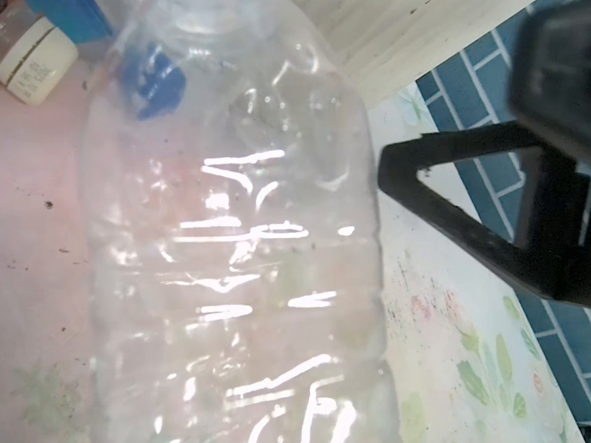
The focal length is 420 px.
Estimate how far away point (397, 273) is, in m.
0.359
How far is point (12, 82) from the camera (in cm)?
17.6
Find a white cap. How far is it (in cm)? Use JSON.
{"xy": [43, 53], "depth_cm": 17.4}
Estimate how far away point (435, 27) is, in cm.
24.0
